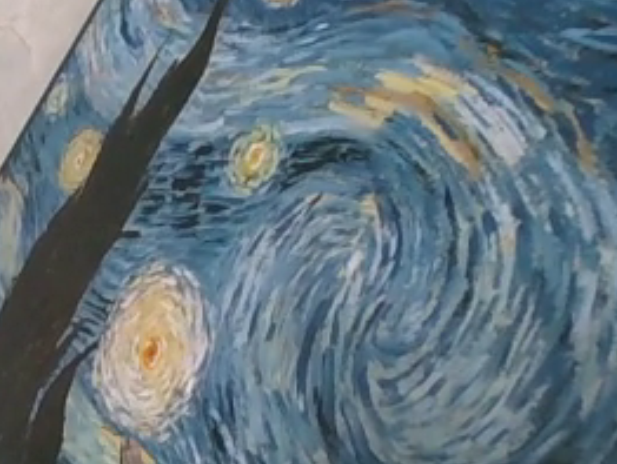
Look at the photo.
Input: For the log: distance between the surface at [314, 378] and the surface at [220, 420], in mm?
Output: 15 mm.
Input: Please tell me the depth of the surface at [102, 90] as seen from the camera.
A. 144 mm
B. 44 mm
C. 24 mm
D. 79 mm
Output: A.
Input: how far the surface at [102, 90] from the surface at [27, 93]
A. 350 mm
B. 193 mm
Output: B.
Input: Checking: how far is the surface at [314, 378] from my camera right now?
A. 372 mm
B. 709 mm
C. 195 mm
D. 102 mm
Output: D.
